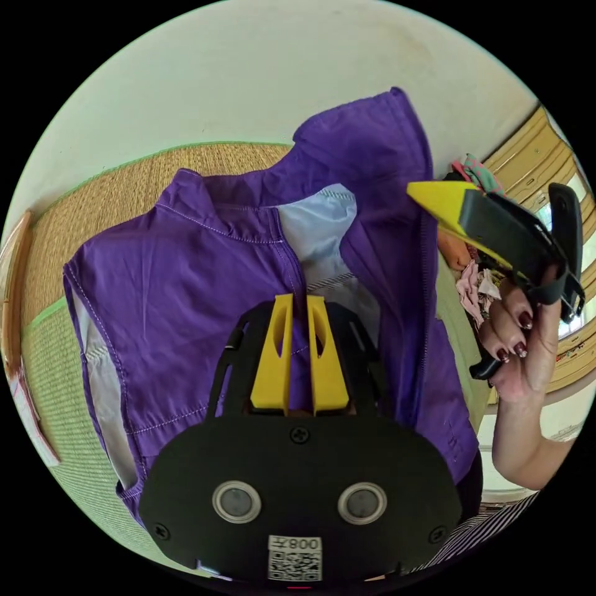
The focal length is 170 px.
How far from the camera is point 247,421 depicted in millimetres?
51

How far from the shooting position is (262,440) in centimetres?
4.6

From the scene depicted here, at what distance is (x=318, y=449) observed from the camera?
0.043 meters

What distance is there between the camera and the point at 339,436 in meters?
0.047
